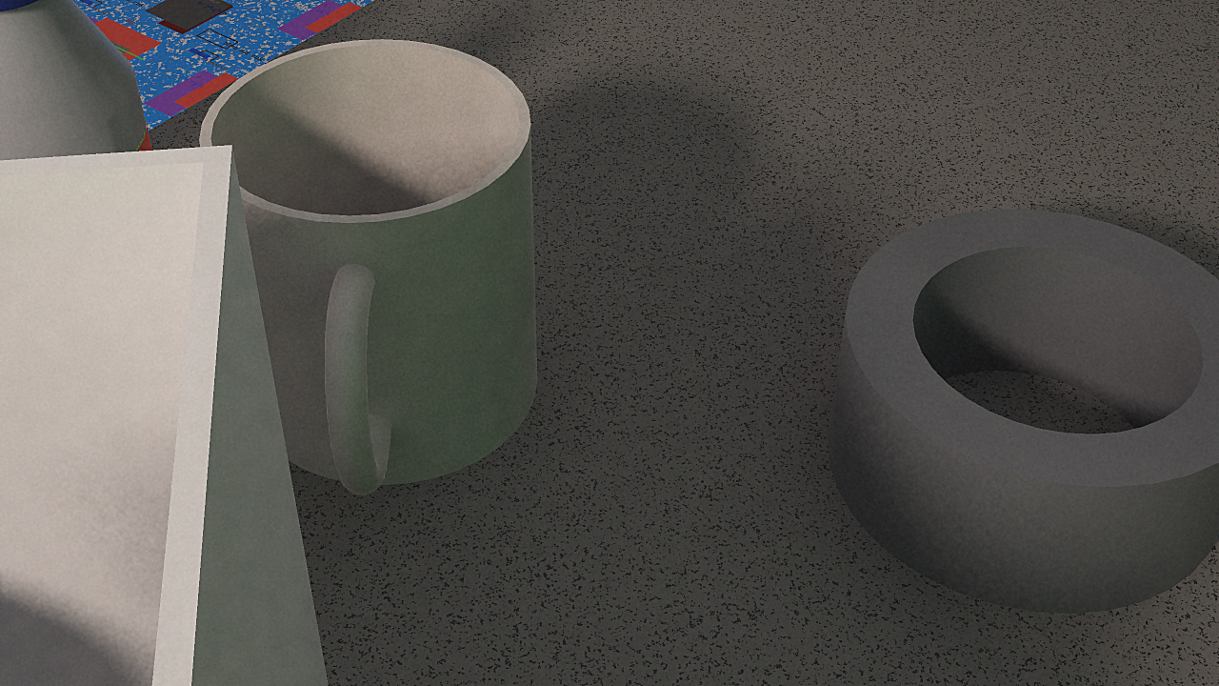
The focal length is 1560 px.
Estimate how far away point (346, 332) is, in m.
0.37
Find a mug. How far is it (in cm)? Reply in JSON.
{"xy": [389, 266], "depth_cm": 38.9}
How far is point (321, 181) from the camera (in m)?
0.47
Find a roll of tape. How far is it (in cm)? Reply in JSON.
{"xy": [1002, 474], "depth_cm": 38.1}
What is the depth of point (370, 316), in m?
0.40
